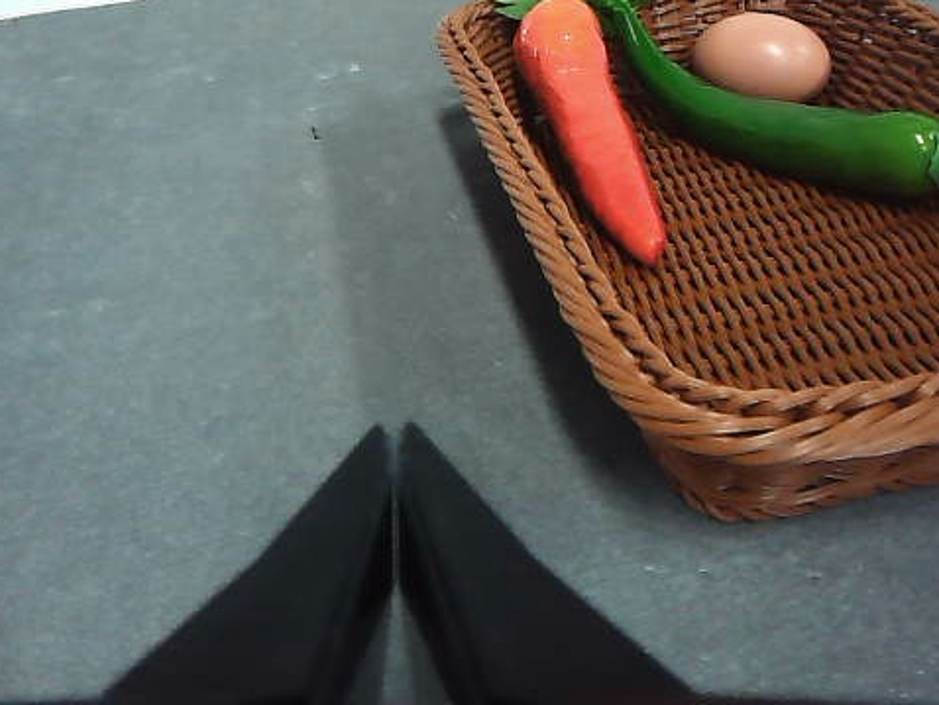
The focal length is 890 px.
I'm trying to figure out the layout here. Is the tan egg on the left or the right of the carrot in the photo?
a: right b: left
a
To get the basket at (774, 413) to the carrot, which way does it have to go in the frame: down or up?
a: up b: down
a
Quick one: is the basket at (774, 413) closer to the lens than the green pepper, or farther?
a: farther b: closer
b
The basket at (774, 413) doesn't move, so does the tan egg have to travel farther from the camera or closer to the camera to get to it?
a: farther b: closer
b
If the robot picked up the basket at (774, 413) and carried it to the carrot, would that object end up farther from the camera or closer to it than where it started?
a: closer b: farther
b
